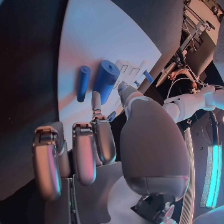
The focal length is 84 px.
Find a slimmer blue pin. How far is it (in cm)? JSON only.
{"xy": [83, 83], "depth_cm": 10.6}
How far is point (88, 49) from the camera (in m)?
0.09
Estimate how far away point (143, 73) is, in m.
0.28
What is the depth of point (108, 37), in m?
0.10
